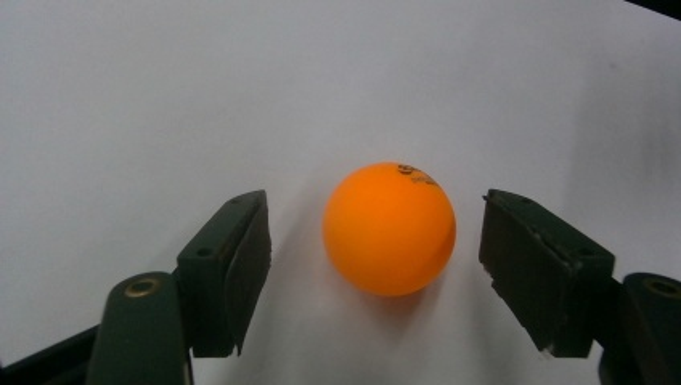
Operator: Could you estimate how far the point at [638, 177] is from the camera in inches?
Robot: 6.3 inches
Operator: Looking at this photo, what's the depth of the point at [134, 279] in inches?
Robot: 2.6 inches
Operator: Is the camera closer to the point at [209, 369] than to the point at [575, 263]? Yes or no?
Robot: No
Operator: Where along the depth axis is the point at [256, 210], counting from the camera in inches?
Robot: 3.4 inches
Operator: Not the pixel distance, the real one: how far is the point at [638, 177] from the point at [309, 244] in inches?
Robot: 6.1 inches
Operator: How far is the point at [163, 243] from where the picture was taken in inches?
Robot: 4.7 inches
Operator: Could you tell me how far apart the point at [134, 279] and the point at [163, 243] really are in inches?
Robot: 2.3 inches
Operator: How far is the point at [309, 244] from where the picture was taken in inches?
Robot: 4.9 inches
